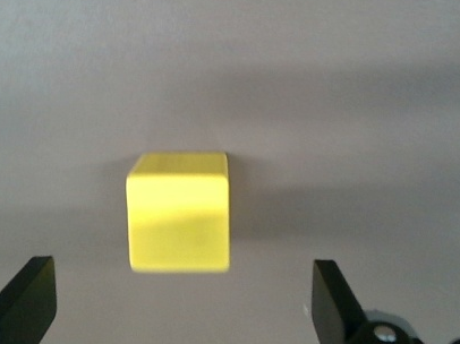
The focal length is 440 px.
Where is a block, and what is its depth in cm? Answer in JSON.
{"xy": [178, 212], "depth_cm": 21.3}
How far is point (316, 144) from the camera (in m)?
0.26
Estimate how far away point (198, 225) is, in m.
0.21
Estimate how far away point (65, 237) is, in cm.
26.6
